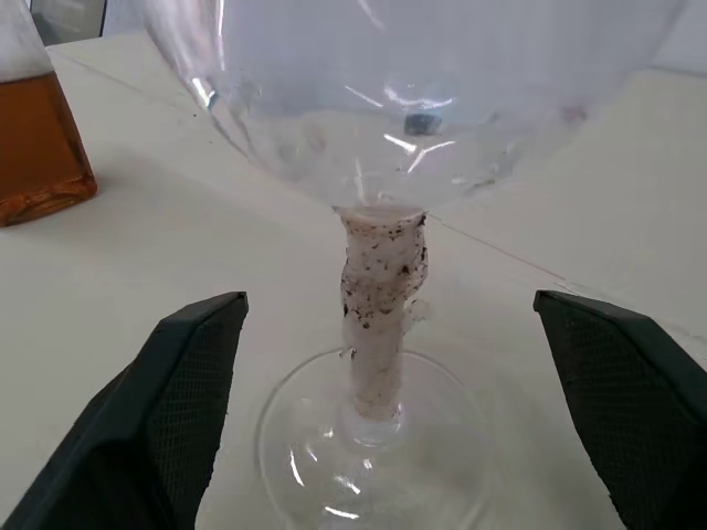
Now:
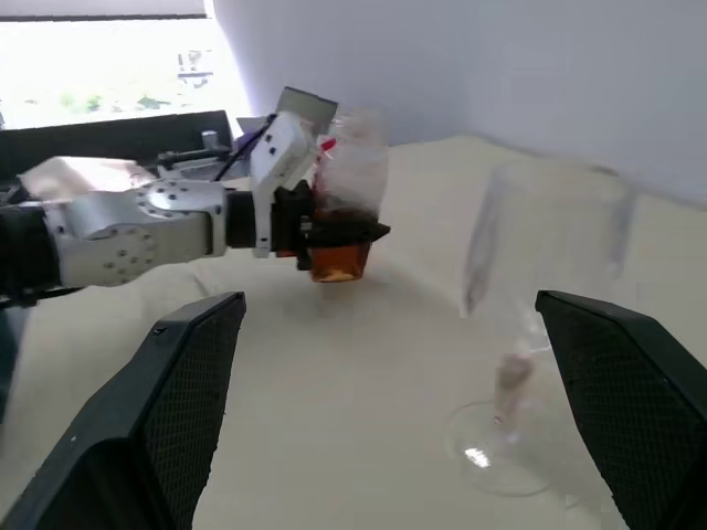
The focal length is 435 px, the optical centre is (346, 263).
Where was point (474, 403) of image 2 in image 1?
[306, 368]
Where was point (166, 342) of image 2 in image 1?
on the gripper
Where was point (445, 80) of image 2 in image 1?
out of view
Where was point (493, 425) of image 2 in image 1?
[346, 409]
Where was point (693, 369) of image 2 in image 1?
on the gripper
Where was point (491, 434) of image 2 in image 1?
[342, 430]
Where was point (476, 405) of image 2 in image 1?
[310, 372]
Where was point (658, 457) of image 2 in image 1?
on the gripper
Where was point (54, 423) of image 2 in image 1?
out of view
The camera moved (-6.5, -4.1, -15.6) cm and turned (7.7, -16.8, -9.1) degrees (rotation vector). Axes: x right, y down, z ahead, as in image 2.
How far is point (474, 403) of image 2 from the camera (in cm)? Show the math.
In image 1: (306, 368)
Lens distortion: small
Without the rotation = (306, 368) rotated by (-7.7, 16.8, 9.1) degrees = (413, 436)
Disparity in x = 413 - 474 = -61 px
Pixels from centre = 413 - 346 = 67 px
Depth = (focal length * move right - pixels from centre * move ahead) / disparity = (435 * (-6.5) - 67 * (-15.6)) / (-61) = (-2827.5 - (-1045.2)) / (-61) = -1782.3 / (-61) = 29.2 cm
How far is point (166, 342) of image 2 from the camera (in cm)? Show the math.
In image 1: it moves with the camera, so can't triangulate
Depth ≈ 7.0 cm
